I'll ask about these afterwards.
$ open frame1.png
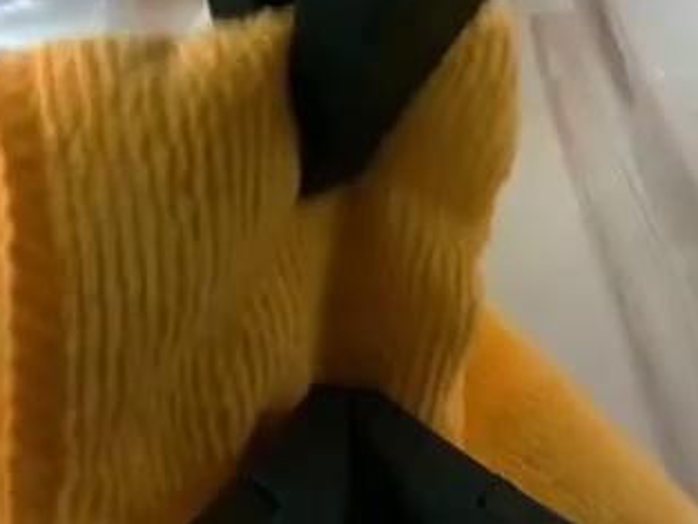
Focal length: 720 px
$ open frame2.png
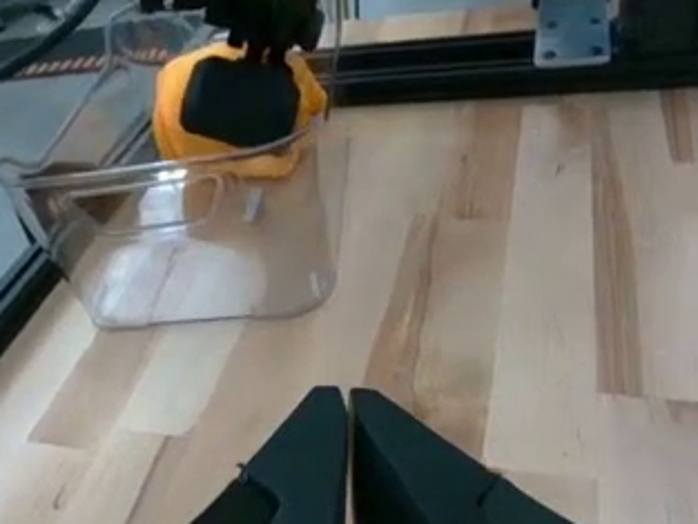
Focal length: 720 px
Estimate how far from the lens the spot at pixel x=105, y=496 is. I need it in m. Close to 0.311 m.
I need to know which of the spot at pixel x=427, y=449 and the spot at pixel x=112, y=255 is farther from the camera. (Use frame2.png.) The spot at pixel x=112, y=255 is deeper.
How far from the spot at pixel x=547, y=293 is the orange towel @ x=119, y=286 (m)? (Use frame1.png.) About 0.099 m.
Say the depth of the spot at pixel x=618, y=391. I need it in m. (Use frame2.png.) The spot at pixel x=618, y=391 sits about 0.318 m away.
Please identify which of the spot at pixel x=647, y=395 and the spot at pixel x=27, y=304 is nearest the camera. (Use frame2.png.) The spot at pixel x=647, y=395, I think.
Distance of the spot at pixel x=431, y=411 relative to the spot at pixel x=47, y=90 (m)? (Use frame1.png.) Around 0.066 m.
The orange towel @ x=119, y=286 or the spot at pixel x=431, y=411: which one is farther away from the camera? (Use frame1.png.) Looks like the spot at pixel x=431, y=411.
